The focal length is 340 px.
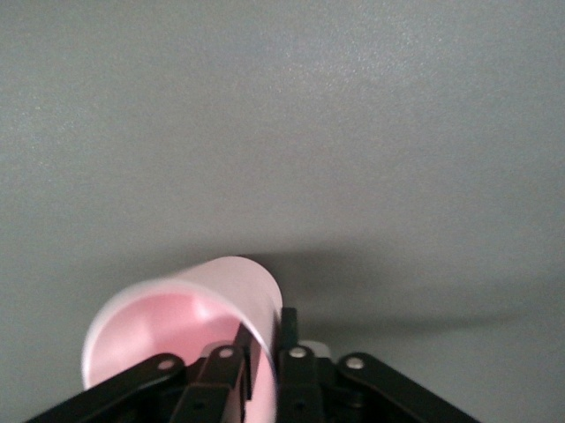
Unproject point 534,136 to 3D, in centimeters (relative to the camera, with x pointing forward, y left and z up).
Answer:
(18.3, -13.5, 4.2)

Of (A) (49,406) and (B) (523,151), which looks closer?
(B) (523,151)

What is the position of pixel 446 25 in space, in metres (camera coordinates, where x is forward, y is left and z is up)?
(0.178, -0.085, 0.099)

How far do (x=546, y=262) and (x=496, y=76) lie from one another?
0.353 ft

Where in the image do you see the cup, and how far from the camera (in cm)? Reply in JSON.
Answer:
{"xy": [190, 317], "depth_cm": 18.4}

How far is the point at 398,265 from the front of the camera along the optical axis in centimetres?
19.7

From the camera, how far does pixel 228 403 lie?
0.303 ft

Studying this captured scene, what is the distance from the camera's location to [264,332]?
12.9cm

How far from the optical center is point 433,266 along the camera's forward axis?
0.643 ft

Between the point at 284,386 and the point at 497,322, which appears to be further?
the point at 497,322

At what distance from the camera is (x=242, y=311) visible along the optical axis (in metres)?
0.126

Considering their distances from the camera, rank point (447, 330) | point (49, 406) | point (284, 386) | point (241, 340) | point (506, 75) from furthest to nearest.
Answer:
point (49, 406) → point (447, 330) → point (506, 75) → point (241, 340) → point (284, 386)

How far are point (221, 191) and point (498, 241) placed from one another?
160 mm

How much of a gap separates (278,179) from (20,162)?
0.513ft

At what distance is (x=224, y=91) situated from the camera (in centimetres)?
19.0

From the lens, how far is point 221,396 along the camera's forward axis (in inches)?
3.60

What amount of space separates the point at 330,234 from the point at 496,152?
0.101 m

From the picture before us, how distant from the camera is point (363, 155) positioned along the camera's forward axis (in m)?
0.190
